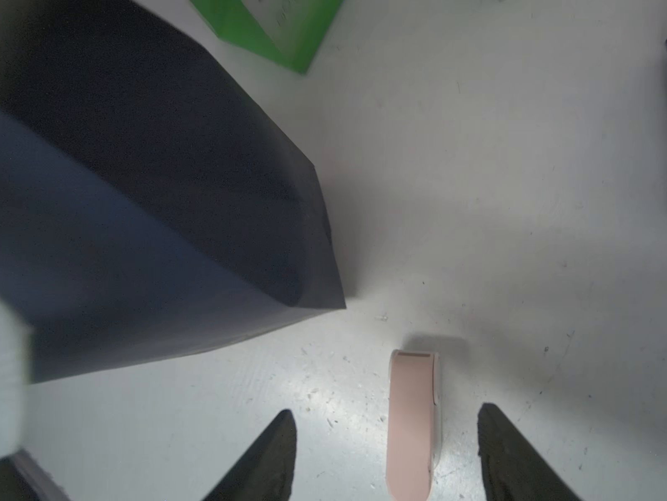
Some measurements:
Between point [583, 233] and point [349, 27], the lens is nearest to point [583, 233].
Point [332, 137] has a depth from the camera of 21.8 cm.
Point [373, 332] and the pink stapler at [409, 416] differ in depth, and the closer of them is the pink stapler at [409, 416].
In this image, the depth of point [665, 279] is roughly 11.9 cm.
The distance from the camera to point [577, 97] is 15.2 cm.
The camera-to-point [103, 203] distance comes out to 8.2 cm.
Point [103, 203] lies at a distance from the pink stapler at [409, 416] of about 14.5 cm.
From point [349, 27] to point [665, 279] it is 26.0 cm.
